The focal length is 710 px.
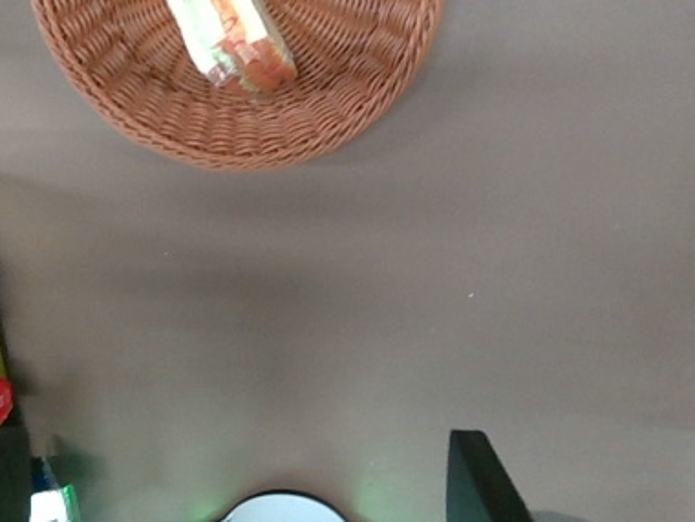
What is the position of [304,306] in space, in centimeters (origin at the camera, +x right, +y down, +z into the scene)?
(-4.0, 4.1, 65.3)

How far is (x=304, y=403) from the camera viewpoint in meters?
0.70

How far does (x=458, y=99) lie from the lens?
0.56 metres

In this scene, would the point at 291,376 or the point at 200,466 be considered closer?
the point at 291,376

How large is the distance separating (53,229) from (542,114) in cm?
43.3

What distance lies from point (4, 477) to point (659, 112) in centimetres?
54.7

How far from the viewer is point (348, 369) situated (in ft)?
2.24

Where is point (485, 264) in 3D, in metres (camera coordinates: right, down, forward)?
(0.118, 0.002, 0.625)

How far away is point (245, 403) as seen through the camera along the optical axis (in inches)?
27.81

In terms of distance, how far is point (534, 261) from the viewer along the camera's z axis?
0.62 metres

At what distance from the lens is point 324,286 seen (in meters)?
0.64

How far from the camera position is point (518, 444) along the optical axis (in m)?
0.71

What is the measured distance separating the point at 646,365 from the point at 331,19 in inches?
16.44

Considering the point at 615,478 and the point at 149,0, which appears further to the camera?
the point at 615,478

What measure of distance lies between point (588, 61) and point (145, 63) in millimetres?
342

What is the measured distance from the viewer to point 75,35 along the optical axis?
1.660ft

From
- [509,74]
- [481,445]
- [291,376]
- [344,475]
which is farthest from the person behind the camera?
[344,475]

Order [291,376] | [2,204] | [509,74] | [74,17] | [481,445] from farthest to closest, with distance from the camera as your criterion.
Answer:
[291,376] > [2,204] > [509,74] > [74,17] > [481,445]

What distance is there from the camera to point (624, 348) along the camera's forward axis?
2.162 ft

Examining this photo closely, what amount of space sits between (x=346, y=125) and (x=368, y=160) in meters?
0.07

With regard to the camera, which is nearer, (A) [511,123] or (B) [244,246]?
(A) [511,123]

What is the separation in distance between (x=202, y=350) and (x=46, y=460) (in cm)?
23.3

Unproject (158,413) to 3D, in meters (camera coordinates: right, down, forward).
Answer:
(-0.192, 0.153, 0.718)
